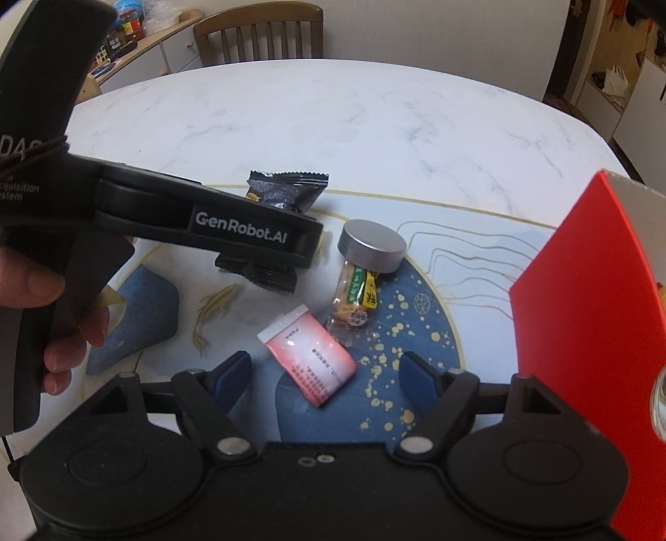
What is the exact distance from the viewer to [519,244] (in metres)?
0.205

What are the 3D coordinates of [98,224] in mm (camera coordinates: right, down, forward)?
(-74, -19, 79)

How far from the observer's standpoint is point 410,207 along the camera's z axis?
0.224 meters

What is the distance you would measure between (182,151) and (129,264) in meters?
0.143

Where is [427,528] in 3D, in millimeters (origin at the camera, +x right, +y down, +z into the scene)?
(16, 38, 36)

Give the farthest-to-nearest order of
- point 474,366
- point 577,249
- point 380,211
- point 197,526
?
1. point 380,211
2. point 474,366
3. point 577,249
4. point 197,526

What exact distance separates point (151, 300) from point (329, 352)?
0.441ft

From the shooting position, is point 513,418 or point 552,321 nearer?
point 513,418

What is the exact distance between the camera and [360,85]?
33.4 cm

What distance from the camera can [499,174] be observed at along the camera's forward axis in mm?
245

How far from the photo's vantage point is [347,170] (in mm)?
248

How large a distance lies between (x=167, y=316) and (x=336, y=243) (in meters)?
0.125

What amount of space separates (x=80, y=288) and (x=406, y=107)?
1.135ft

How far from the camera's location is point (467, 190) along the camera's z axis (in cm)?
23.3

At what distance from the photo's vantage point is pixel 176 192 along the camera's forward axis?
0.090 m

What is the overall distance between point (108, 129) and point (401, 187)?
445mm

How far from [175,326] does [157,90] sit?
45.3cm

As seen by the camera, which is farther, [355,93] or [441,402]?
[355,93]

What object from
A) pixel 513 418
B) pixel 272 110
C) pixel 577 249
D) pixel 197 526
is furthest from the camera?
pixel 272 110

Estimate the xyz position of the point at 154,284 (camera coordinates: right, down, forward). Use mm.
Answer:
(-125, 0, 200)

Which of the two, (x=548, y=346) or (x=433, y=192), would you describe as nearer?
(x=548, y=346)

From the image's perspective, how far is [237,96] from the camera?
0.337 meters

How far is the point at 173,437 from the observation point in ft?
0.173
